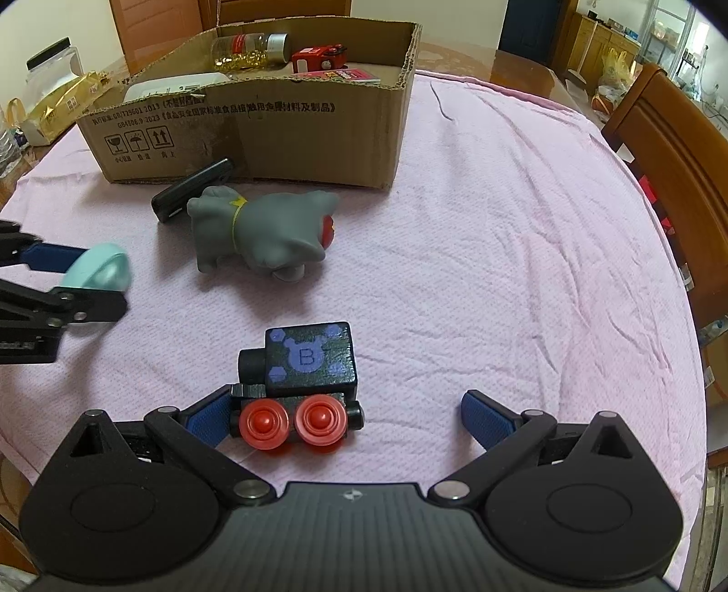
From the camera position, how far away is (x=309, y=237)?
145 millimetres

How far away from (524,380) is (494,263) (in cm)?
7.2

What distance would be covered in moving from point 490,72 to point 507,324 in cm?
41.2

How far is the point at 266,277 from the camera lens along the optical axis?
0.587 ft

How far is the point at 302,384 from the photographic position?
0.124 metres

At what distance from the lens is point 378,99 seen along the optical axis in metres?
0.150

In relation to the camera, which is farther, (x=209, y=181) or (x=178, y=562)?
(x=209, y=181)

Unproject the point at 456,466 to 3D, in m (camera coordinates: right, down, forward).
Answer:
(0.045, 0.068, 0.133)

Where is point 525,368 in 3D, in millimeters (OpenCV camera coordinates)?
(87, 28, 154)

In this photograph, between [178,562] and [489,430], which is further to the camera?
[489,430]

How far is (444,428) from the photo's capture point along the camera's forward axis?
14.2 cm

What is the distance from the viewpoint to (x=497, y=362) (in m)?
0.157

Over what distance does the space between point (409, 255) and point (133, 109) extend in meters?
0.208

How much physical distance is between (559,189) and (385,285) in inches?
6.91

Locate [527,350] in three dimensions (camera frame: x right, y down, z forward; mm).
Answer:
(90, 20, 159)

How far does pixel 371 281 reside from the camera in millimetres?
179

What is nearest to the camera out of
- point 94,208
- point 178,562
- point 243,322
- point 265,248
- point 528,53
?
point 178,562

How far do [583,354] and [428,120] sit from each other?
0.759 ft

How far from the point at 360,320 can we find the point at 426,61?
408mm

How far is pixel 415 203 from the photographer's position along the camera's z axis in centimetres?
20.9

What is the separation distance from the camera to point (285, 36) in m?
0.277

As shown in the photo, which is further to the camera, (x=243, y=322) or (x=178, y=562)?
(x=243, y=322)

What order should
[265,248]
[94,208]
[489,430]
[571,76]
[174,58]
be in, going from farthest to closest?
1. [571,76]
2. [174,58]
3. [94,208]
4. [265,248]
5. [489,430]
